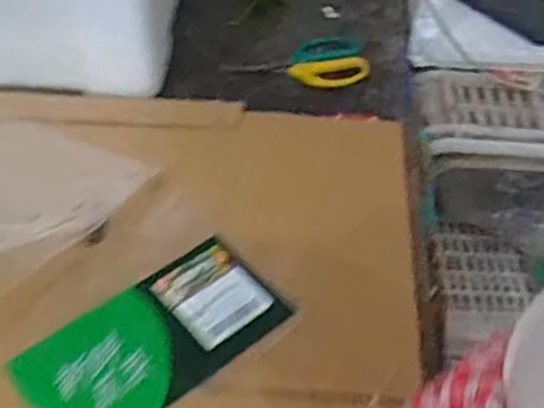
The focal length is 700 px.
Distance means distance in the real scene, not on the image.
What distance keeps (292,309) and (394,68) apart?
296 mm

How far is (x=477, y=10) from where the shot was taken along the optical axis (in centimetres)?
71.6

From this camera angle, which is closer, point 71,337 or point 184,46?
point 71,337

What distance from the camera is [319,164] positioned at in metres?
0.597

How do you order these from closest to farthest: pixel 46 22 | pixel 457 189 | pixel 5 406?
pixel 5 406 < pixel 46 22 < pixel 457 189

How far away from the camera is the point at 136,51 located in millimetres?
617

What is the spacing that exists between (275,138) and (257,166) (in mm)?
39

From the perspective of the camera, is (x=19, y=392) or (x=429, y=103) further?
(x=429, y=103)

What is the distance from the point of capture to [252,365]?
48.0 cm

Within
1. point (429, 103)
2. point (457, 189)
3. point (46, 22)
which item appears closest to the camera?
point (46, 22)

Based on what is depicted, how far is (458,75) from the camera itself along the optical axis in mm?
732

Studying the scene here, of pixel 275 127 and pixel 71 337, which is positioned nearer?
pixel 71 337

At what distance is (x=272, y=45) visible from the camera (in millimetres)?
731

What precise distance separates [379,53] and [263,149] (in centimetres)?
18.4

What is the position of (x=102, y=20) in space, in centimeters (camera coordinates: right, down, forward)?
(-14.3, -15.5, 58.9)

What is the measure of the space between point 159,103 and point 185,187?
3.88 inches

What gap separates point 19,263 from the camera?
494mm

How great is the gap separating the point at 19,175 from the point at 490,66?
1.546 ft

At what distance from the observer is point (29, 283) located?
49.3 cm

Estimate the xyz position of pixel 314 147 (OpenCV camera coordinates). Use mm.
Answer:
(37, -49, 611)

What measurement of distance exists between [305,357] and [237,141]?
20.5cm

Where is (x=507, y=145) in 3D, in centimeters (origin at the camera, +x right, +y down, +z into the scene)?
(22.6, -5.7, 67.7)

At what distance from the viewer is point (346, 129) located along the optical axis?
24.58 inches
